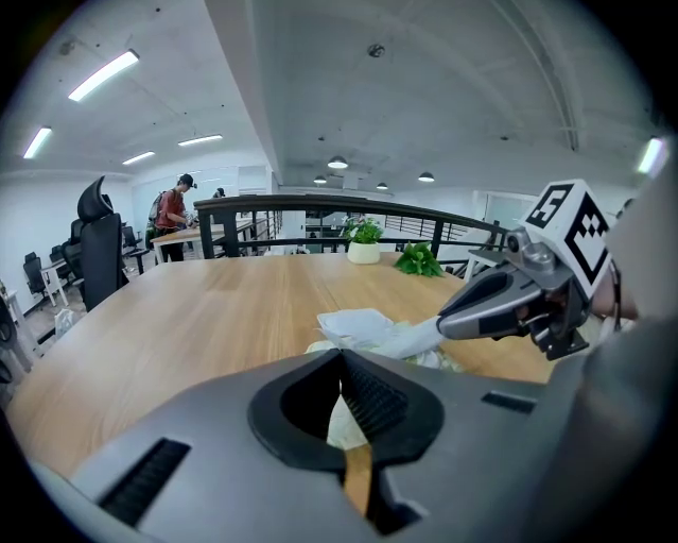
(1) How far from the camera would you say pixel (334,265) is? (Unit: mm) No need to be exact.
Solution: approximately 576 millimetres
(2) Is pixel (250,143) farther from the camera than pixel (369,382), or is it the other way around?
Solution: pixel (250,143)
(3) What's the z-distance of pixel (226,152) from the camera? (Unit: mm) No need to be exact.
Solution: approximately 3245 millimetres
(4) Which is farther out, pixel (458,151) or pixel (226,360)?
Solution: pixel (458,151)
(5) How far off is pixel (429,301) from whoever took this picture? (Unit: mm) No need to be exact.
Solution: approximately 364 millimetres
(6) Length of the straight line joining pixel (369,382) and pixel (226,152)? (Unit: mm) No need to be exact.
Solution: approximately 5546 millimetres
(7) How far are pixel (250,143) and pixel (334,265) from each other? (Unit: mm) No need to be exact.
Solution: approximately 4895 millimetres
